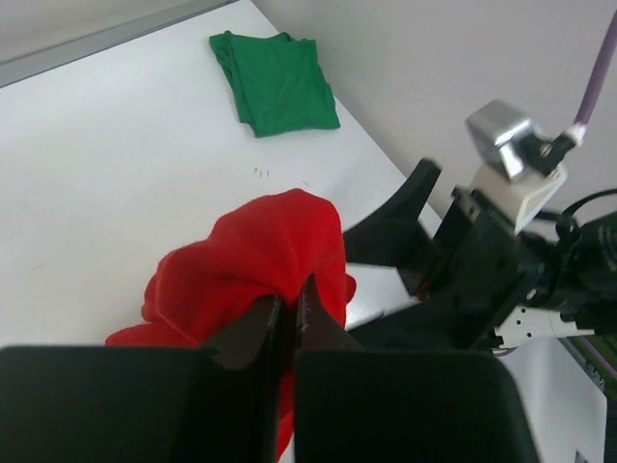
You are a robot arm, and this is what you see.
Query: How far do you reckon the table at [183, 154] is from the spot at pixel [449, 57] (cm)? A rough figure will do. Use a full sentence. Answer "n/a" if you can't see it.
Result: Taking depth into account, the table at [183, 154] and the spot at pixel [449, 57] are 49 cm apart.
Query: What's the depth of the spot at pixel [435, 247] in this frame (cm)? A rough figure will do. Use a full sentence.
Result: From the lens, the spot at pixel [435, 247] is about 29 cm away.
